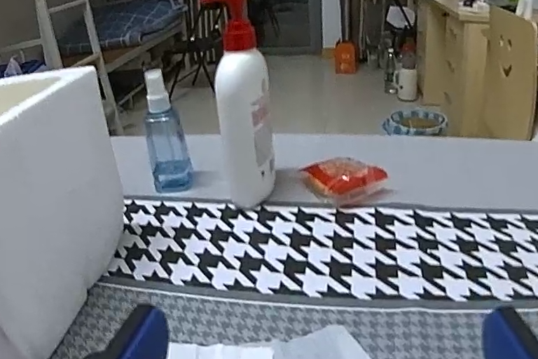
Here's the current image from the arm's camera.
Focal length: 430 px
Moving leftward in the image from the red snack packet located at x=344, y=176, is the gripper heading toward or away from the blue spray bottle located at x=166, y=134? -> toward
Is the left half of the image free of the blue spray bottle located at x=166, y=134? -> no
